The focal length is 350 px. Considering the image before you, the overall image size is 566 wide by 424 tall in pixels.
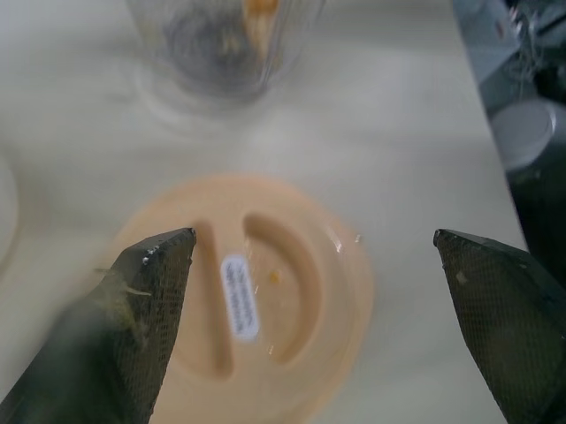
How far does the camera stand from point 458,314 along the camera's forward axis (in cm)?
8.8

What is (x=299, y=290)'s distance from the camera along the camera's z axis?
17.9cm

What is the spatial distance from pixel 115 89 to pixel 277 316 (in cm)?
17.5

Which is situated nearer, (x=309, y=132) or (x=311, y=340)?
(x=311, y=340)

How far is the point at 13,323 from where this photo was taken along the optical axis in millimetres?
160

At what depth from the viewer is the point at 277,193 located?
7.59 inches

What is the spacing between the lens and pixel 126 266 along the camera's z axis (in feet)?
0.226

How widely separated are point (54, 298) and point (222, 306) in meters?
0.084

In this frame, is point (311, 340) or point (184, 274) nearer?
point (184, 274)

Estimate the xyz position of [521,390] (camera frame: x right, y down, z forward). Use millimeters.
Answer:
(46, 34, 66)

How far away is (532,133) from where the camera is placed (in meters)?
0.365

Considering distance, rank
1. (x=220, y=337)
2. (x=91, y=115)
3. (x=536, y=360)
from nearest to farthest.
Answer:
(x=536, y=360)
(x=220, y=337)
(x=91, y=115)

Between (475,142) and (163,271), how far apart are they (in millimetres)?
267

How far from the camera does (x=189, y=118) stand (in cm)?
22.3

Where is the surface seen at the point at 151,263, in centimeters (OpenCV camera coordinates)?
(-2.7, 1.0, 7.1)

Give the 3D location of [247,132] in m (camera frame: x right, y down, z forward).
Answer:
(-0.023, -0.054, 0.227)

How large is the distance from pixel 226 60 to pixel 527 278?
0.235m

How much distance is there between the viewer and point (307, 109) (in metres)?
0.244

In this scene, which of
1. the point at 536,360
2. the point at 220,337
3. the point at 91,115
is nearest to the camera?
the point at 536,360

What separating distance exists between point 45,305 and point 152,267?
0.133 metres

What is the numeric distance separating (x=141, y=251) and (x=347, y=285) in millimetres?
133

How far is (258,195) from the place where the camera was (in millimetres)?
187
